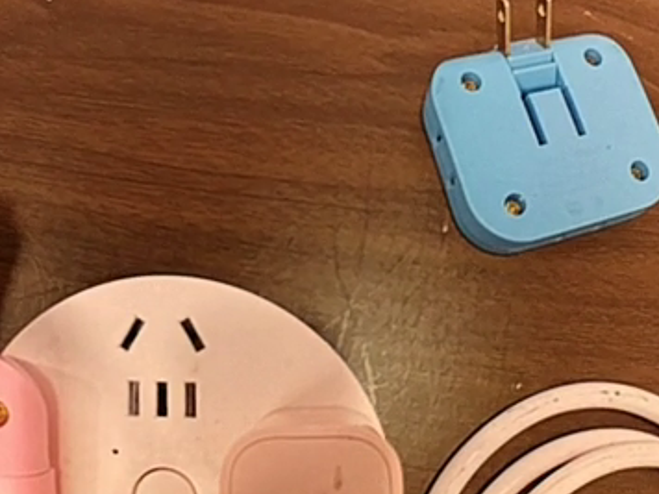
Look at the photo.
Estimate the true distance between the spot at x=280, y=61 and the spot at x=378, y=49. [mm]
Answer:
30 mm
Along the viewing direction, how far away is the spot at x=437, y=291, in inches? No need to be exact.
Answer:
7 in
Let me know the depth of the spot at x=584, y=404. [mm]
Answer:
160 mm
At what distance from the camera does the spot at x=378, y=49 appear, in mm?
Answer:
183 mm
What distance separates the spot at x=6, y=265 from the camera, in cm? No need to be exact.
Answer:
17 cm
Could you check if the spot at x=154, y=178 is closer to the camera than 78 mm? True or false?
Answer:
false
